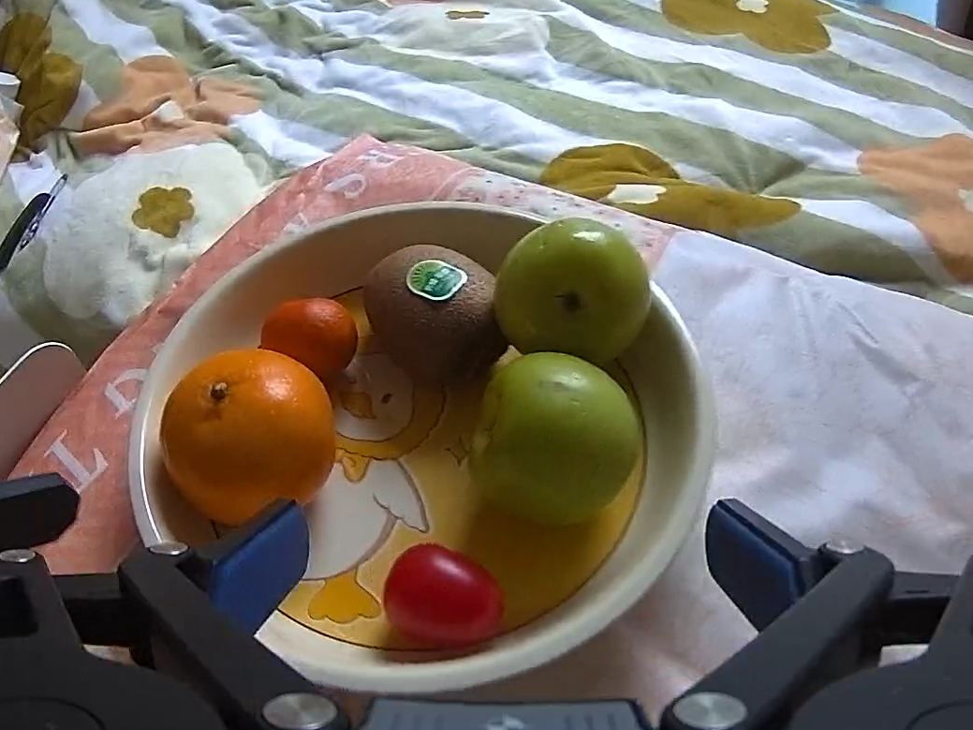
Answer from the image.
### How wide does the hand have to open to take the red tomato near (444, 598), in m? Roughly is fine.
0.03 metres

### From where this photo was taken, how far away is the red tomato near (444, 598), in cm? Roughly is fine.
18 centimetres

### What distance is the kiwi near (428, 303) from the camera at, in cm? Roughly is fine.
24 centimetres

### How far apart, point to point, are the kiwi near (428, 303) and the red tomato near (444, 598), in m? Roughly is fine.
0.10 metres

